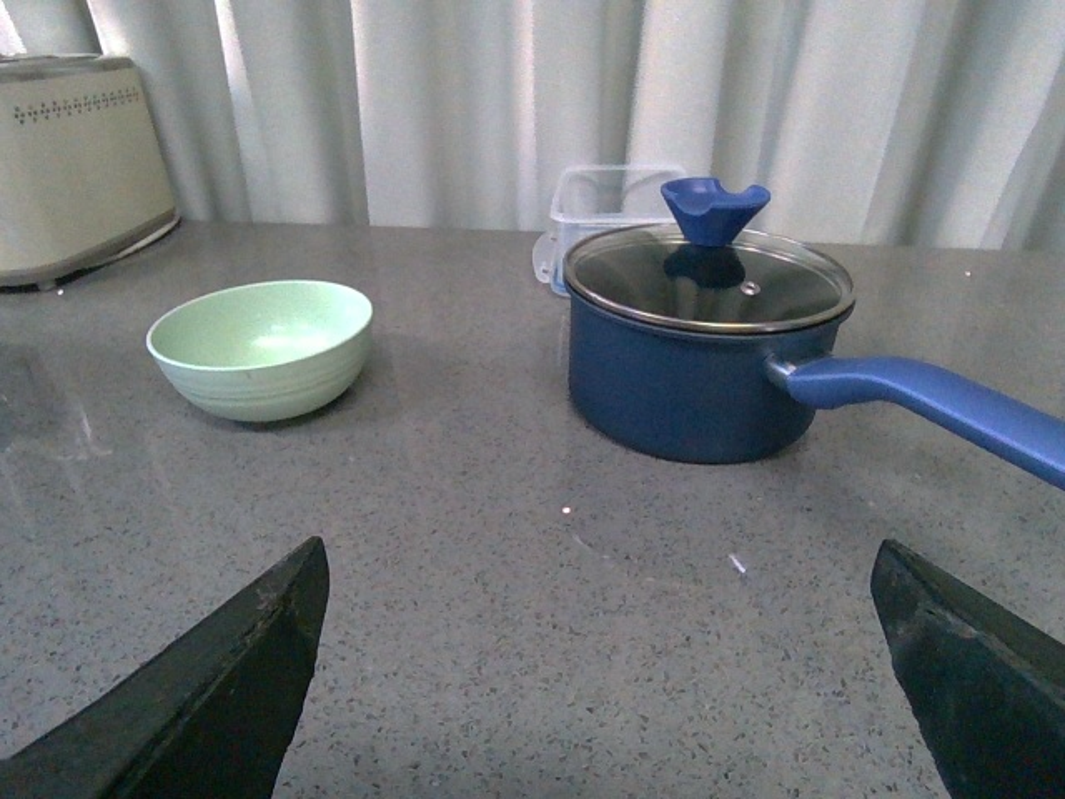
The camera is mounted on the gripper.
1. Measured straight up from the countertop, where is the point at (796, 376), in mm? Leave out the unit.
71
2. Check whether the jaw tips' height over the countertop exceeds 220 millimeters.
No
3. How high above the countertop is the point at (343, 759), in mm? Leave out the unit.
0
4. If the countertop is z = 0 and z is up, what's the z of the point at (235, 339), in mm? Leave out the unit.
28
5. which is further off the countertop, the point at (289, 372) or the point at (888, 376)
point at (888, 376)
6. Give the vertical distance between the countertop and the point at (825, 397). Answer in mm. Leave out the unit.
68
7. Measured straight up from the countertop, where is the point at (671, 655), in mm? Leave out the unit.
0
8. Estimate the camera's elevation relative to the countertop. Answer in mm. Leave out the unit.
225
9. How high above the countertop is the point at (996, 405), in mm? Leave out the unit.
95
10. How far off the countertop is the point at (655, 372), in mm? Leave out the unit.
57
